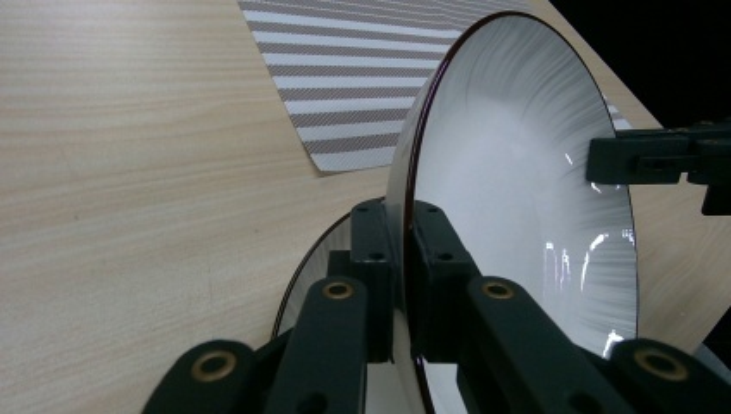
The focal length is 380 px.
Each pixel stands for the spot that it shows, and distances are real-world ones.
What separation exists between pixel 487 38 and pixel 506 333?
116 millimetres

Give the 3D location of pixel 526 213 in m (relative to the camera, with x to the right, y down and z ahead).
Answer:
(0.080, 0.003, 0.185)

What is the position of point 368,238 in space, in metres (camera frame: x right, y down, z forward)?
(0.001, 0.007, 0.088)

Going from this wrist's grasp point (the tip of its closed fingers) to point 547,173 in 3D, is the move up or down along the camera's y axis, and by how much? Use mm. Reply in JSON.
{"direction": "up", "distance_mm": 25}

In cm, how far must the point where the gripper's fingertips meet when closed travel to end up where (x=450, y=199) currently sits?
4.9

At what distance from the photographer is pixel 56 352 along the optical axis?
0.442 feet

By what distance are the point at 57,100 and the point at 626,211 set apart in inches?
11.69

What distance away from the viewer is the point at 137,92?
0.667 ft

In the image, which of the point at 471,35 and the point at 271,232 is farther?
the point at 271,232

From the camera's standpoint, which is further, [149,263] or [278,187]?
[278,187]

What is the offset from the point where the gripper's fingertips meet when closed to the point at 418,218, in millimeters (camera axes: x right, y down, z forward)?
(4, -5, -18)

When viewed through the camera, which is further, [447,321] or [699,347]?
[699,347]

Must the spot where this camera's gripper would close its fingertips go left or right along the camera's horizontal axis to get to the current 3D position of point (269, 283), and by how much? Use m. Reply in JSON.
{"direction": "left", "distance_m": 0.056}

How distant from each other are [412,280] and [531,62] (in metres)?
0.13

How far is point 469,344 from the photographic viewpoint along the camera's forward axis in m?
0.07

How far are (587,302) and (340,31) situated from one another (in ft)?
0.88

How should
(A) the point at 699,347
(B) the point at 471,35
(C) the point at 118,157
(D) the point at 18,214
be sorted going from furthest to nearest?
(A) the point at 699,347 > (C) the point at 118,157 > (D) the point at 18,214 > (B) the point at 471,35

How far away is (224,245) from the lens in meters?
0.18

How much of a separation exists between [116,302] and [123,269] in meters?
0.01

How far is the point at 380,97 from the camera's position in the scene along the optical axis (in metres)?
0.29

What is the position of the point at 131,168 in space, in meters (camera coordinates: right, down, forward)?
(-0.114, -0.019, 0.181)

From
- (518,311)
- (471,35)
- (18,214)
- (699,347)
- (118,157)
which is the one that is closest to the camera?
(518,311)

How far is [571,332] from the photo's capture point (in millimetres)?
185

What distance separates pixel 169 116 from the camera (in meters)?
0.20

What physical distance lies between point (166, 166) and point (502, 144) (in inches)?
6.51

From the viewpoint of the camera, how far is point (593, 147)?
0.19 m

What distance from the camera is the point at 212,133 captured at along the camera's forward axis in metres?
0.21
